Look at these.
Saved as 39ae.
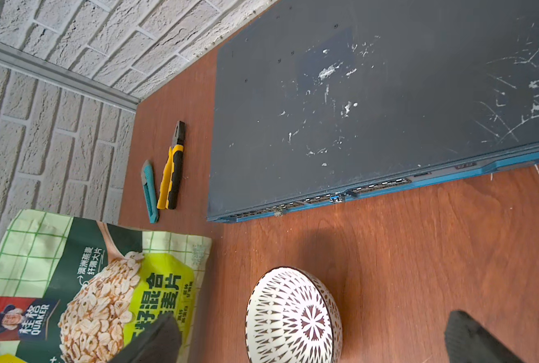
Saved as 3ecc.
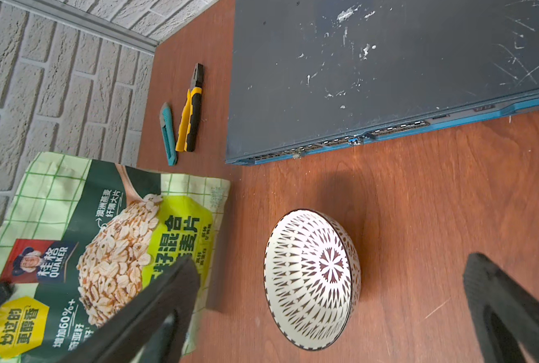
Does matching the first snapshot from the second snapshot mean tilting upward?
Yes
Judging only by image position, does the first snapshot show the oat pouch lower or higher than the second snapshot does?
Lower
